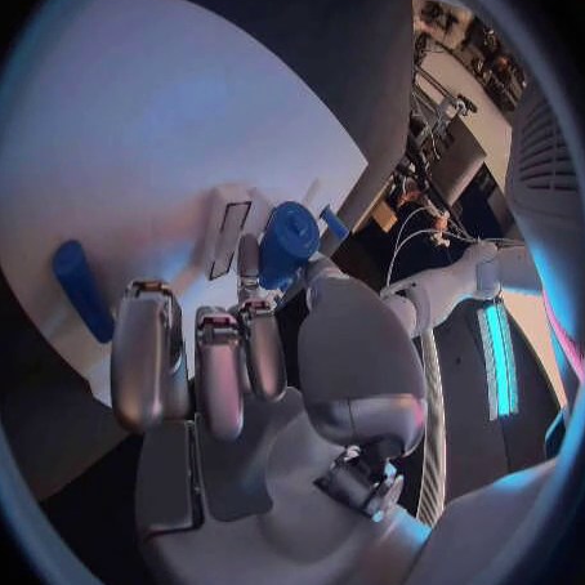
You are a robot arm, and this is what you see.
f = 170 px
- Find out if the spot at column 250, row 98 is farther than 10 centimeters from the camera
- No
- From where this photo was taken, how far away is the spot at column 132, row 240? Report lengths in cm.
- About 6.0 centimeters
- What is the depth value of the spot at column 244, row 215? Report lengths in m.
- About 0.100 meters
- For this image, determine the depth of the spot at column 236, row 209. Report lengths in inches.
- About 3.6 inches
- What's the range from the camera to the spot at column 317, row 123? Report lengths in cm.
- About 10.6 centimeters
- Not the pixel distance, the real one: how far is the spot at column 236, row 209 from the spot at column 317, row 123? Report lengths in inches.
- About 3.3 inches
